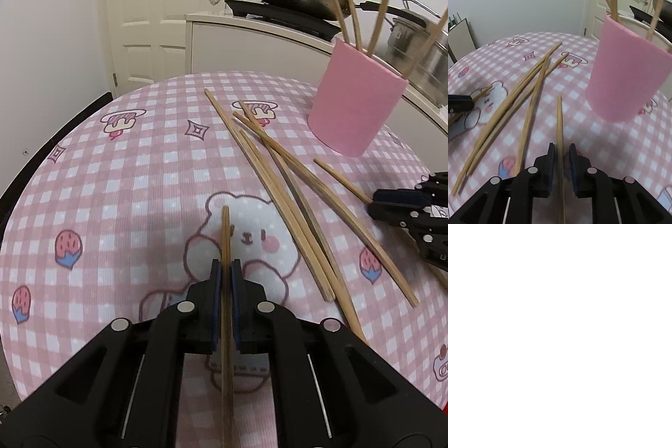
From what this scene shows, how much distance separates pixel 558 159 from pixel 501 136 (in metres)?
0.071

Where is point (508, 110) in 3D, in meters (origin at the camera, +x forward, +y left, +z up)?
(0.150, 0.066, 0.003)

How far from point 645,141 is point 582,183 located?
11.9 cm

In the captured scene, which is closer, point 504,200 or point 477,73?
point 504,200

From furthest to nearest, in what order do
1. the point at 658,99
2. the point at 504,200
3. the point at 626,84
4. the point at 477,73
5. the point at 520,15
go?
the point at 520,15 → the point at 477,73 → the point at 658,99 → the point at 626,84 → the point at 504,200

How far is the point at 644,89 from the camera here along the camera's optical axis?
0.293ft

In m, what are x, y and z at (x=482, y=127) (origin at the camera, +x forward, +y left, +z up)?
(0.136, 0.100, -0.019)

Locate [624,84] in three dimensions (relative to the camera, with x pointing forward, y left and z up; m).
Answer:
(0.095, -0.056, 0.024)

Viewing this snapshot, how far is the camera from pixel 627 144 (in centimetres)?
13.0

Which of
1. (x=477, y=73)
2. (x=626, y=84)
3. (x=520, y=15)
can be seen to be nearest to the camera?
(x=626, y=84)

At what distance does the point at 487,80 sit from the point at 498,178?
0.173m

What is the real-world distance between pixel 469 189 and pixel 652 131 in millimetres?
251

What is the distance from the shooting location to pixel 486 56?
222mm

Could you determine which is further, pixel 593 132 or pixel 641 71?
pixel 593 132

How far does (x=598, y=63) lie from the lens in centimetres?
11.2

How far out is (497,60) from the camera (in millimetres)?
211

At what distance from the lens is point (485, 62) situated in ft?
0.687

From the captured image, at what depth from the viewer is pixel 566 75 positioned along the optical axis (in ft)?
0.608

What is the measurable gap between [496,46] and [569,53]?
0.184 metres

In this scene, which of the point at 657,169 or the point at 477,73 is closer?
the point at 657,169

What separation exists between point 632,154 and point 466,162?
0.204m

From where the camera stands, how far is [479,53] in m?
0.232

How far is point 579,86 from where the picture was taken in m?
0.174
